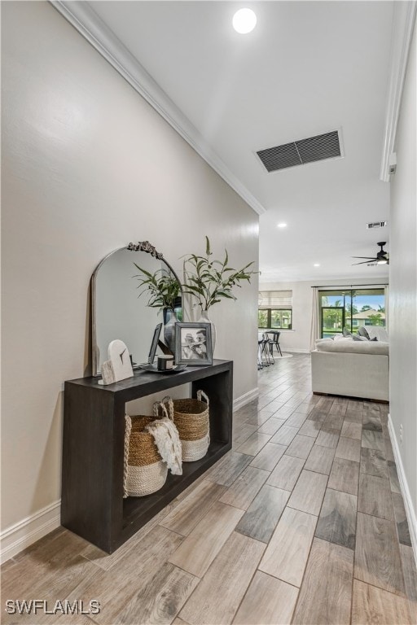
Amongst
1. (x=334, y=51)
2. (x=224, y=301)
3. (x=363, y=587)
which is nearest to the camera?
(x=363, y=587)

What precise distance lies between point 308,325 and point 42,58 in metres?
9.85

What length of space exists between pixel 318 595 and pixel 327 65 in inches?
112

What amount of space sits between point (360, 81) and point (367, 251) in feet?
17.3

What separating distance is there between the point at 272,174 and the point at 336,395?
3082mm

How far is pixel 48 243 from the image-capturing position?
150 centimetres

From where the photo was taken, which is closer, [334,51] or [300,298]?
[334,51]

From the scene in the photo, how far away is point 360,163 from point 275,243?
10.1ft

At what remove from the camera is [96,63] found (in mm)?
1808

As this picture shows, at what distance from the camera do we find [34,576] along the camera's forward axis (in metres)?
1.23

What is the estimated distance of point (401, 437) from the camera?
201 cm

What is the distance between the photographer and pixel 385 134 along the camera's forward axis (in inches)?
102

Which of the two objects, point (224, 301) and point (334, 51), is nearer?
point (334, 51)

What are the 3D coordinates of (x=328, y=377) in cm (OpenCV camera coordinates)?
(170, 92, 429)

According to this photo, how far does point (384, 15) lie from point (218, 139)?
1.44m

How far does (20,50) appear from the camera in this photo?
140 centimetres

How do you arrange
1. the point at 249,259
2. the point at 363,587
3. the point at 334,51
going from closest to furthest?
the point at 363,587, the point at 334,51, the point at 249,259

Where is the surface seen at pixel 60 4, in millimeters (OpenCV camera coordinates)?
(-768, -1601, 1574)

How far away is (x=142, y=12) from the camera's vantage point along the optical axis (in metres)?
1.69

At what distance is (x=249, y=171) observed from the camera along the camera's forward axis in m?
3.34

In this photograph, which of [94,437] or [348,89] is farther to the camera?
[348,89]

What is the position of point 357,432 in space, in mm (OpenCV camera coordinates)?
(1417, 1145, 2891)

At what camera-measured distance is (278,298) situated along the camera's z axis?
432 inches
